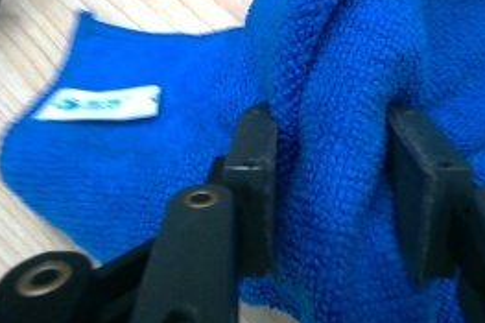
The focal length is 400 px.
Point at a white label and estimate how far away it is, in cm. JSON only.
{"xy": [100, 104], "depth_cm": 13.6}
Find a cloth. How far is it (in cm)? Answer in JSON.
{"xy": [458, 6], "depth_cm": 10.3}
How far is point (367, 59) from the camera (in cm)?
8.4
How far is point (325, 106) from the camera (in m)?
0.084
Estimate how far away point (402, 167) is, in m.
0.082
